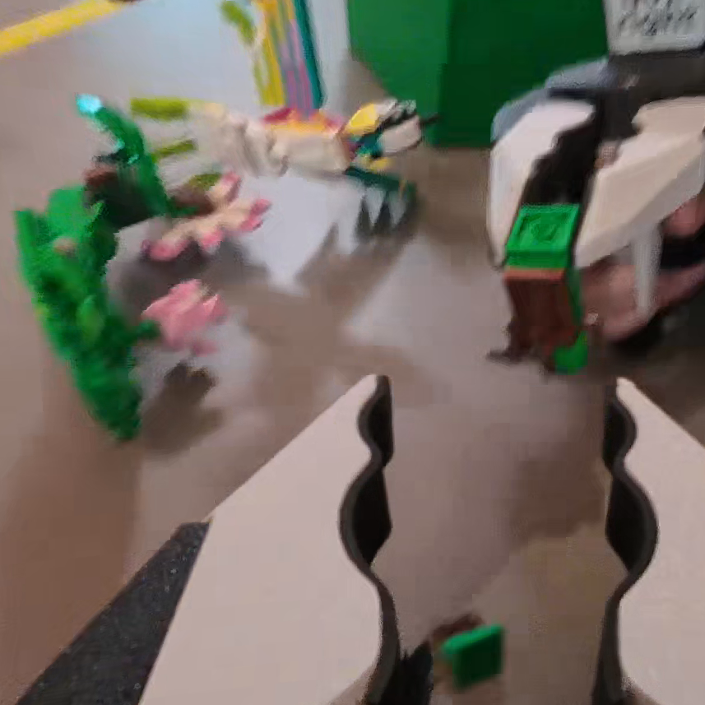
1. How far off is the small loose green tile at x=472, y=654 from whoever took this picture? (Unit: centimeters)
I'd estimate 18.4 cm.
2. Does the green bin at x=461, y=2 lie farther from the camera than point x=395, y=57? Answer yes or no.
No.
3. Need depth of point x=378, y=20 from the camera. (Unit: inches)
Somewhere near 20.2 in.
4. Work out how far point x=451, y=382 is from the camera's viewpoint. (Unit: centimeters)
29.0 cm or so.
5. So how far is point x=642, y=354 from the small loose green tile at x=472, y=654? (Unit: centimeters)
My estimate is 19.2 cm.
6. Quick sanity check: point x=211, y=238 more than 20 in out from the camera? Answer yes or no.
No.
